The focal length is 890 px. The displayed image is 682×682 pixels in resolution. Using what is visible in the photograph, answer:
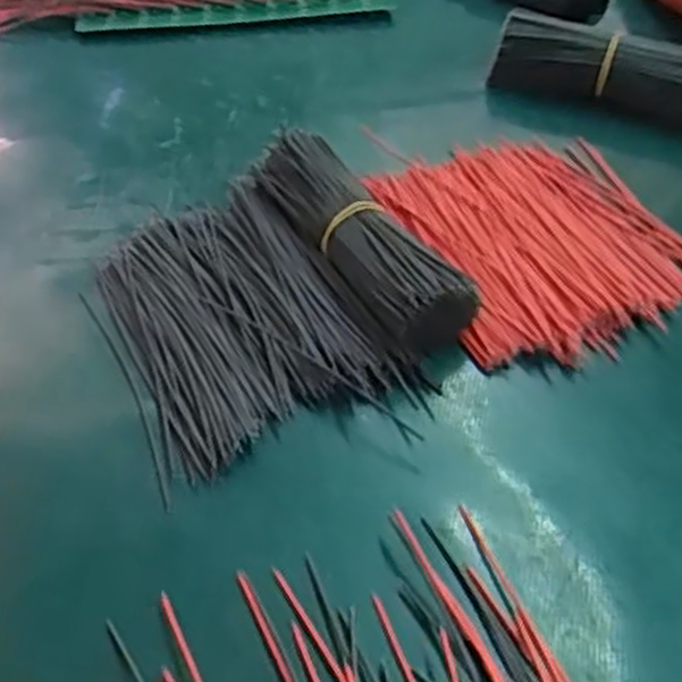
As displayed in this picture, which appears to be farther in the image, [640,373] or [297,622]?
[640,373]

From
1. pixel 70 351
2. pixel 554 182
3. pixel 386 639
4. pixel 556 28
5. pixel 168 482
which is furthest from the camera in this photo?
pixel 556 28

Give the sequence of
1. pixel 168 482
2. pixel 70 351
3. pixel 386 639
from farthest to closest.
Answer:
pixel 70 351 → pixel 168 482 → pixel 386 639

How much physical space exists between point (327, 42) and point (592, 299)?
0.832ft

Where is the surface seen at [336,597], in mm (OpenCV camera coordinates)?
(-2, 81, 291)

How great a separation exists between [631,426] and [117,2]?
393 mm

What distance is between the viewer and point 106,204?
41.0cm

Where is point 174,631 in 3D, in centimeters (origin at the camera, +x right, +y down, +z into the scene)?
(-5.2, 8.9, 27.8)

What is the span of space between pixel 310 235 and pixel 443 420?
0.098 meters

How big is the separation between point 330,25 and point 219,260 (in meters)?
0.227

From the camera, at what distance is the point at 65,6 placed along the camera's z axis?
52.4 cm

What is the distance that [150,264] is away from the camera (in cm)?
37.5

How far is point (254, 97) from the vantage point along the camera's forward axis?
1.568 feet

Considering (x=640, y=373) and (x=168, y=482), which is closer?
(x=168, y=482)

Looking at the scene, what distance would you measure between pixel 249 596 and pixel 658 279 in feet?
0.717

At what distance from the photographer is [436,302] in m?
0.336

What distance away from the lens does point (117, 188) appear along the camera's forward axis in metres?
0.418

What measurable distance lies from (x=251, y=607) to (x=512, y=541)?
8.9cm

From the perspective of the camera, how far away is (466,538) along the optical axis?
306 mm

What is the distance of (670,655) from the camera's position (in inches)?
11.15

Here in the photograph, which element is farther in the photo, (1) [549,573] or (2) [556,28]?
(2) [556,28]

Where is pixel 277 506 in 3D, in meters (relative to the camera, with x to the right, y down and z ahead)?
(-0.022, 0.057, 0.314)

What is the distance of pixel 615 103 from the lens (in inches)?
18.78
